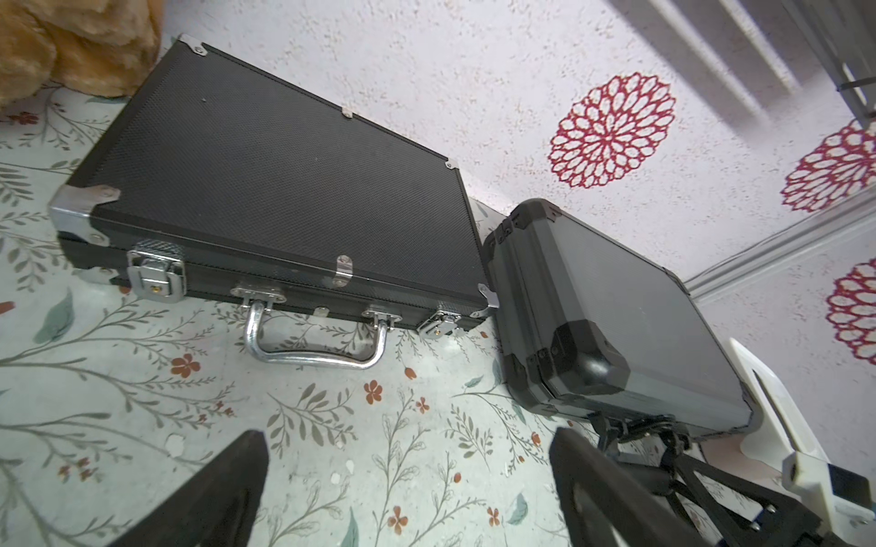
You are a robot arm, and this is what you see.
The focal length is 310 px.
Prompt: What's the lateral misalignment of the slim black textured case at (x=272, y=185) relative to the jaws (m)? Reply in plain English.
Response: Laterally, the slim black textured case at (x=272, y=185) lies away from the gripper tips by 0.105 metres left.

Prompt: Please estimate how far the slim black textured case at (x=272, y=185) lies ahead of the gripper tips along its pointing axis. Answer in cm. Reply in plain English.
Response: The forward distance from the fingertips along the gripper's pointing direction to the slim black textured case at (x=272, y=185) is 16.4 centimetres.

